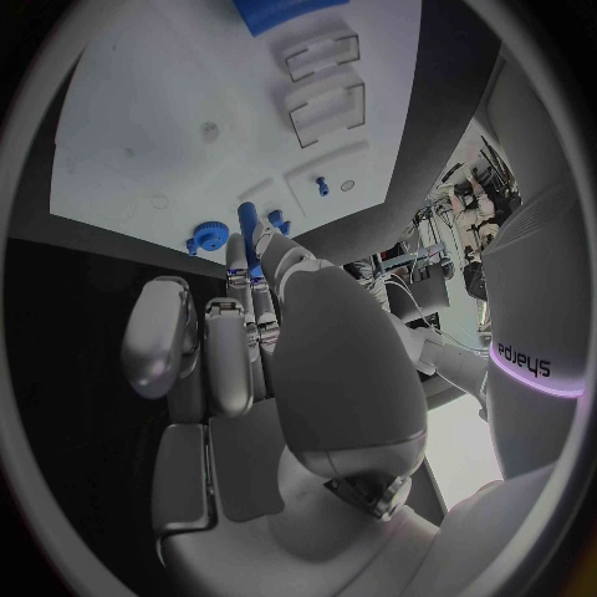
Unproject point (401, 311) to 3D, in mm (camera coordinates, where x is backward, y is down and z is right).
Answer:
(-1230, 97, 900)

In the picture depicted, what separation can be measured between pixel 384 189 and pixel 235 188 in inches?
10.29

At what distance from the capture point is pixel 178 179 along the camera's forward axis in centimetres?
14.1

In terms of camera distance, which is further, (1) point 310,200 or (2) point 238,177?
(1) point 310,200

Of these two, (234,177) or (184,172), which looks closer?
(184,172)

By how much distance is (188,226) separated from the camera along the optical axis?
0.707ft

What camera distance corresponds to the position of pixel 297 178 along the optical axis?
197 millimetres

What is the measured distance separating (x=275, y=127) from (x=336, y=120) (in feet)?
0.191

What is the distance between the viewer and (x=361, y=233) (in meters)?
0.440

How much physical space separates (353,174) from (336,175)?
30mm

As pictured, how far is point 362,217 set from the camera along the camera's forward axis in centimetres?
35.7

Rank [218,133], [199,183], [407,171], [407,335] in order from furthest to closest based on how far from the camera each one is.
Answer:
1. [407,335]
2. [407,171]
3. [199,183]
4. [218,133]

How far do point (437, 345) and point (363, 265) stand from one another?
4.501 ft

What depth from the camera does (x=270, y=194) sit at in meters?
0.217

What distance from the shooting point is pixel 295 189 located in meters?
0.216

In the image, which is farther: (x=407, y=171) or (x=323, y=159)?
(x=407, y=171)

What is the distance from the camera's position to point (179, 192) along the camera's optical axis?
0.510 feet

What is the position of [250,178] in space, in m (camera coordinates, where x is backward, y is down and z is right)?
(-0.181, -0.117, -0.053)

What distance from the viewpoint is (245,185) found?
19.0 centimetres

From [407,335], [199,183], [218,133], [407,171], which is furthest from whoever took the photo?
[407,335]

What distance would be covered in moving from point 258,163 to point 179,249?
0.643 feet

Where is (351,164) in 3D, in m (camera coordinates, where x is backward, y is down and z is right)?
(-0.192, -0.144, 0.078)

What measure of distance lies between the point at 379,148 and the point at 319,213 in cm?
14.4
